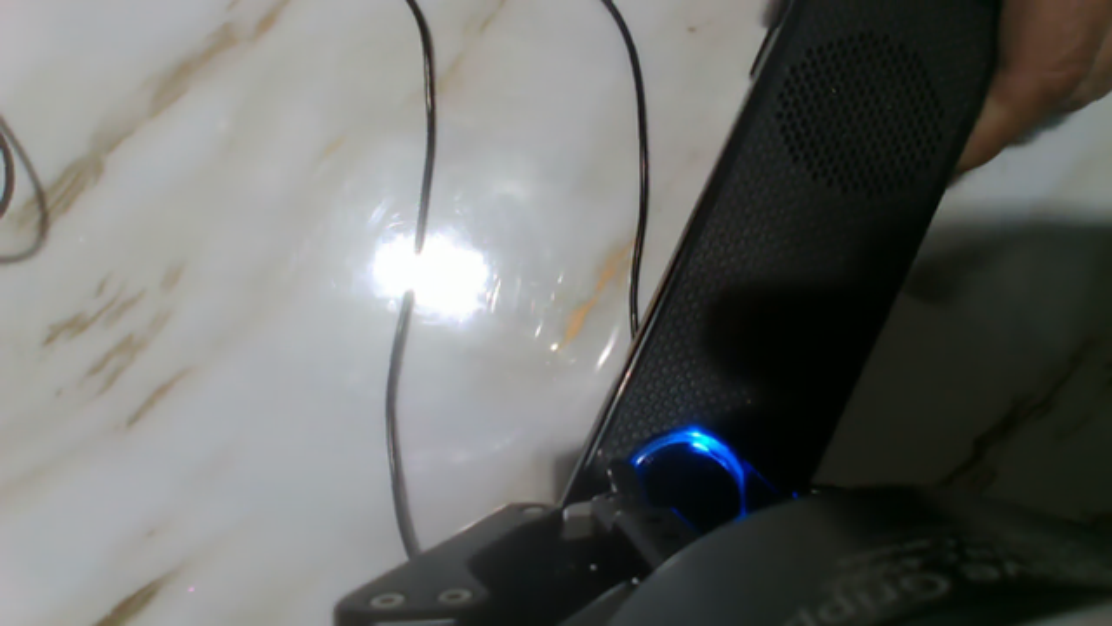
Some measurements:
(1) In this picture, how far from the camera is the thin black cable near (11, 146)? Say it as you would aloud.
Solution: twenty-seven centimetres
